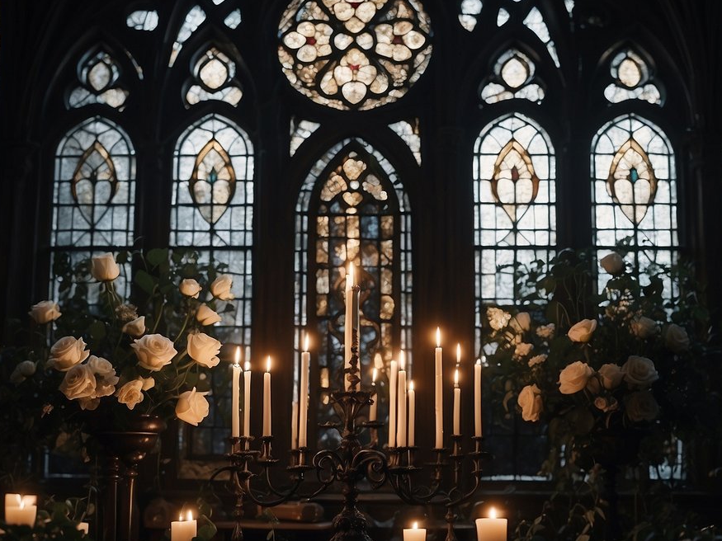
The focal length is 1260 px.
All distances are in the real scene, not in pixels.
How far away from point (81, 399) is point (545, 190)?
200 inches

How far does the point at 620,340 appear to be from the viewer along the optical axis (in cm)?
522

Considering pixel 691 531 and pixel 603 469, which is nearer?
pixel 691 531

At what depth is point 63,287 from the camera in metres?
6.12

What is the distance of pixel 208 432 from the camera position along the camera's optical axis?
8.70 metres

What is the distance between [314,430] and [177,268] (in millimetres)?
2754

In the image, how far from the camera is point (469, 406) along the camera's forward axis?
332 inches

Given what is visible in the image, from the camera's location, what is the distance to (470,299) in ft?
28.5

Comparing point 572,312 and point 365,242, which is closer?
point 572,312

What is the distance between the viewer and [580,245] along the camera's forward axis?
28.9ft

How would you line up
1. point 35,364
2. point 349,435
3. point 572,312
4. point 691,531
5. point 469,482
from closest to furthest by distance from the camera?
point 691,531 < point 349,435 < point 35,364 < point 572,312 < point 469,482

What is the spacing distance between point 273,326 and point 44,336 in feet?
8.59

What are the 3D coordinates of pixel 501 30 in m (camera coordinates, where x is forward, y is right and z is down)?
(9.38, 1.05, -1.80)

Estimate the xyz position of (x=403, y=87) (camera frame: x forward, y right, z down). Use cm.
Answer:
(932, 32, -136)

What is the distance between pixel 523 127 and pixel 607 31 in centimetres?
97

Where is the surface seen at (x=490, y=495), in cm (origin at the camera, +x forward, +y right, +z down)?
(819, 85, 147)

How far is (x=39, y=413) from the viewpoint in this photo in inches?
216

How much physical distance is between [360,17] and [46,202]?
8.87 ft

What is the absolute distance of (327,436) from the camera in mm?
8649

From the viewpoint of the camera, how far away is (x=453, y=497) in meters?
4.56

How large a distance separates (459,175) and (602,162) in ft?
3.60

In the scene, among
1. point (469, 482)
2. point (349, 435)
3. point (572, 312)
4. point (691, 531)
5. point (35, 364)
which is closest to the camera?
point (691, 531)

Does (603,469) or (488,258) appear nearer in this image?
(603,469)
